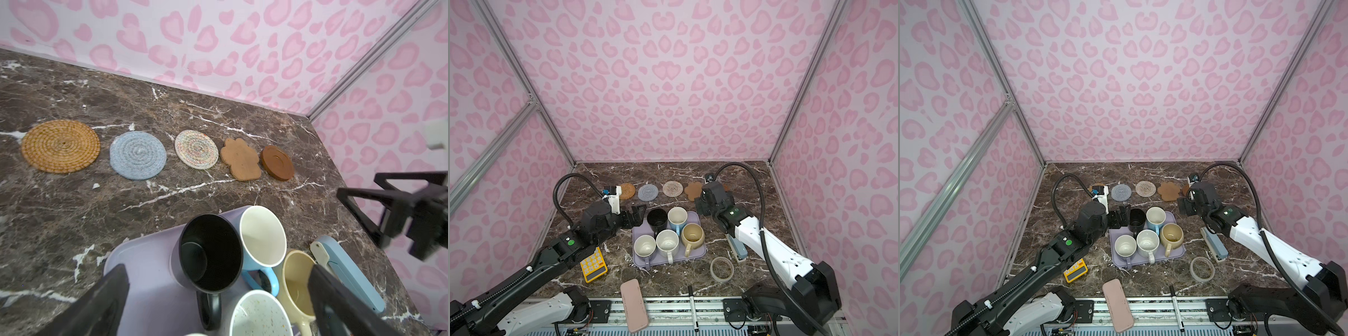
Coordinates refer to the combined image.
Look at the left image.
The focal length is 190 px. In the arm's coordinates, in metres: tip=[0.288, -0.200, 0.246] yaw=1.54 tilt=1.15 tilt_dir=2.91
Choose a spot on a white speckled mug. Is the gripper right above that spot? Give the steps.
White speckled mug: at (257, 316)
Going straight down, the gripper lands at: (145, 304)
Offset right in the picture ~ 0.163 m
Offset up in the picture ~ -0.014 m
Picture right, in the arm's axes = (cos(yaw), sin(yaw)) = (cos(1.54), sin(1.54)) = (0.031, 1.000)
Picture up, in the arm's axes = (-sin(yaw), cos(yaw)) = (-1.000, 0.031)
Move = offset right * picture right + offset up * picture up = 0.163 * (0.031, 1.000) + (-0.014) * (-1.000, 0.031) = (0.019, 0.163) m
Target = tip + move = (0.288, -0.200) + (0.019, 0.163) = (0.307, -0.037) m
Distance to move = sqrt(0.019**2 + 0.163**2) = 0.164 m
Lined up (within 0.02 m)? 0.164 >= 0.02, so no
